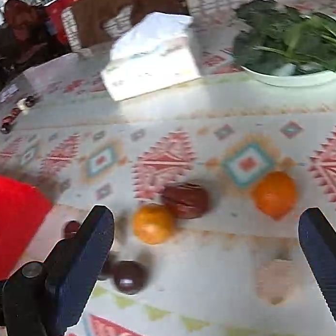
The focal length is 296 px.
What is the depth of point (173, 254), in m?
0.218
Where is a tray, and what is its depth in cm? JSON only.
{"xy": [8, 199], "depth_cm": 34.5}
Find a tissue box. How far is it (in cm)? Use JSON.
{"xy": [152, 62], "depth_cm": 39.6}
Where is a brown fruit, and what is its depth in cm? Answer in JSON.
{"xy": [187, 200], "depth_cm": 22.0}
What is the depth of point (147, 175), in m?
0.298
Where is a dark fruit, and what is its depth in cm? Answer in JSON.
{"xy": [131, 276], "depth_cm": 18.9}
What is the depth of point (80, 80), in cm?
59.7
